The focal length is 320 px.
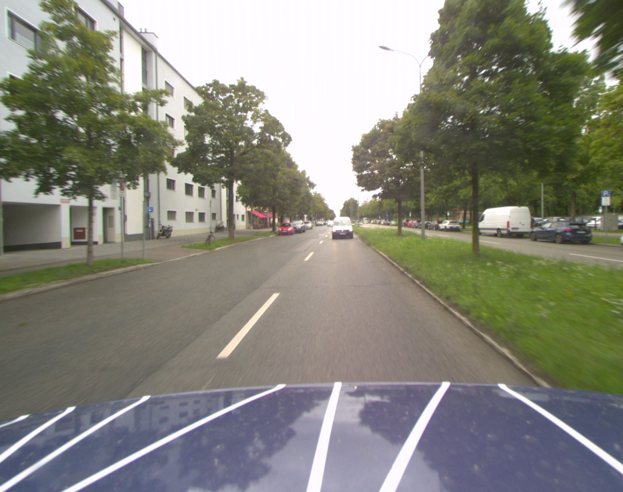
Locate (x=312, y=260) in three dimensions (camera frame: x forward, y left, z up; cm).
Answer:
(1333, -11, -59)

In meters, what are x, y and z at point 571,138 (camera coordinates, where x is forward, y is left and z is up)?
(7.04, -6.32, 2.60)

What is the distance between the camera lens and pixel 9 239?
18496 mm

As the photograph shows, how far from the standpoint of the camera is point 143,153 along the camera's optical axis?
37.5 ft

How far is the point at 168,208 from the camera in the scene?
29.4 meters

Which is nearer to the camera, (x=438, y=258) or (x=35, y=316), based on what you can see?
(x=35, y=316)

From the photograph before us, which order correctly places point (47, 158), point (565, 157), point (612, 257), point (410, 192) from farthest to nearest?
point (410, 192) > point (612, 257) > point (47, 158) > point (565, 157)

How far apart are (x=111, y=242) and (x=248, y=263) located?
46.1ft

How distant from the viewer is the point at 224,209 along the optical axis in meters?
45.0

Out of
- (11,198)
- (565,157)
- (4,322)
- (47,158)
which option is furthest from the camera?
(11,198)

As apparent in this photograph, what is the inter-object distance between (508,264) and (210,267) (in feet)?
33.4

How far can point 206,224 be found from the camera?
38031mm

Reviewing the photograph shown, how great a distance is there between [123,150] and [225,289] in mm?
6428

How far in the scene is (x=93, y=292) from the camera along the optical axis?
9.04m

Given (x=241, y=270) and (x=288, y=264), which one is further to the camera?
(x=288, y=264)

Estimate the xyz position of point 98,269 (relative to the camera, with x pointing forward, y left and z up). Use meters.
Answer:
(11.53, 7.08, -0.75)

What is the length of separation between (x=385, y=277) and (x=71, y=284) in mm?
8855

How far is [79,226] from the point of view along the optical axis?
68.9ft

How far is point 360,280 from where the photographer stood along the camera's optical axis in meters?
8.66

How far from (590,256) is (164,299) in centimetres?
1579

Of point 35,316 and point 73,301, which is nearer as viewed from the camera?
point 35,316

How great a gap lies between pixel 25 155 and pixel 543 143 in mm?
13889

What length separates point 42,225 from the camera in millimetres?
18329
